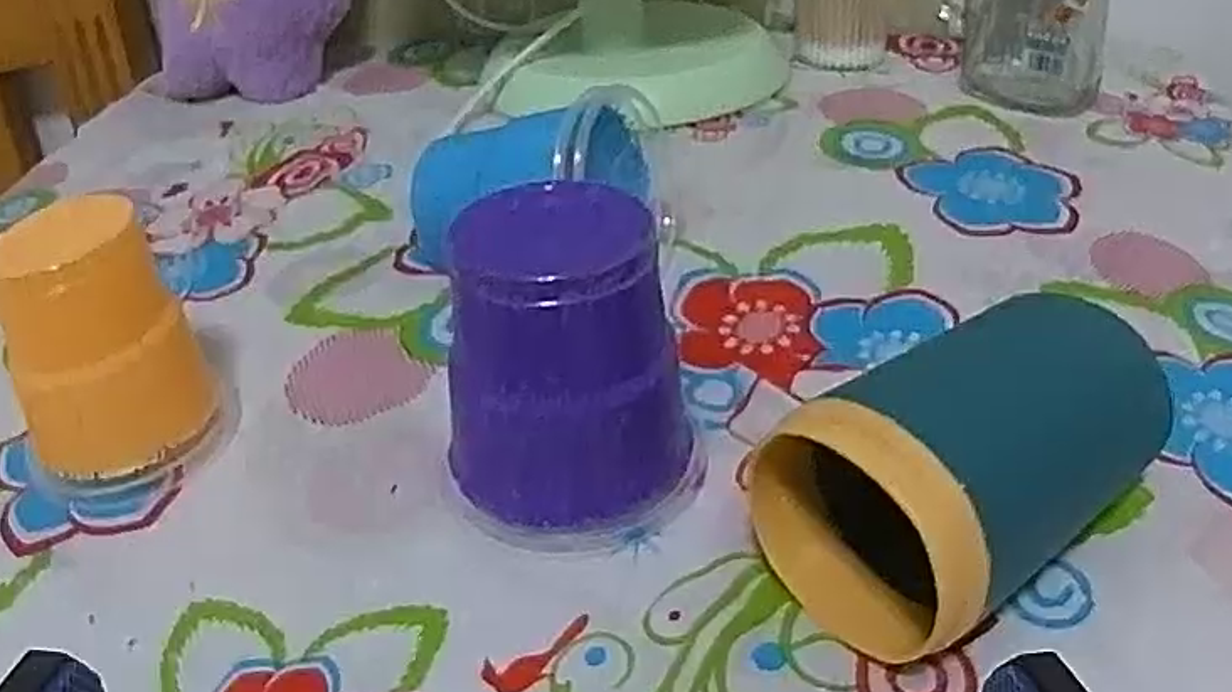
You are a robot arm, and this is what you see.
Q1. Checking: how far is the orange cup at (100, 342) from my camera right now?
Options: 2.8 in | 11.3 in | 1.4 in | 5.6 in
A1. 11.3 in

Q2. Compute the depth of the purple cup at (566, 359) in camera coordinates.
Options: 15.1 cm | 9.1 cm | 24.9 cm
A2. 24.9 cm

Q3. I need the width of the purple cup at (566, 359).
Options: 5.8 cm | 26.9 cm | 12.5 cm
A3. 5.8 cm

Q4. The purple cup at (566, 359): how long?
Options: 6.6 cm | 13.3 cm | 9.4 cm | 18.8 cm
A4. 9.4 cm

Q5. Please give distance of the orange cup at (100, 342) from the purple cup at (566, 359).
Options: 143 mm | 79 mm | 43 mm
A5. 143 mm

